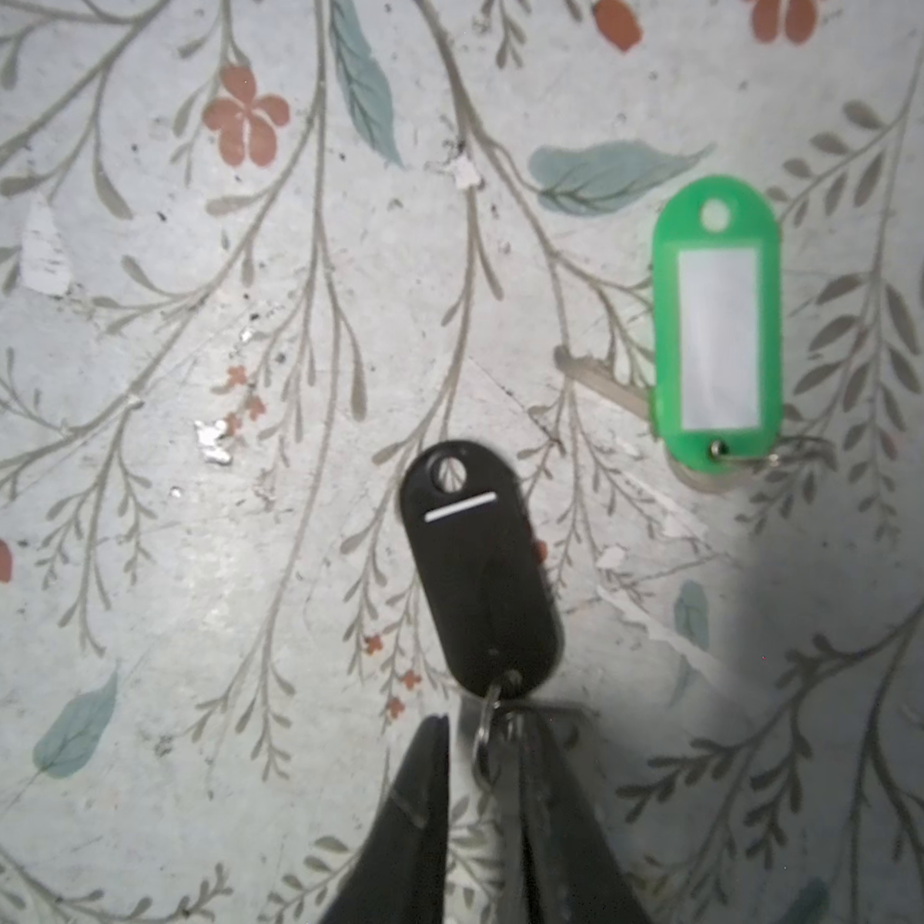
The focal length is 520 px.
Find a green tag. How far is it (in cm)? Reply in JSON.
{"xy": [718, 327], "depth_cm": 9.2}
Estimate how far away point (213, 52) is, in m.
0.09
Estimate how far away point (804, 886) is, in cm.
10.8
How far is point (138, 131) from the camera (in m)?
0.09
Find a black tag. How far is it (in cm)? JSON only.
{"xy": [477, 577], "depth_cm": 9.9}
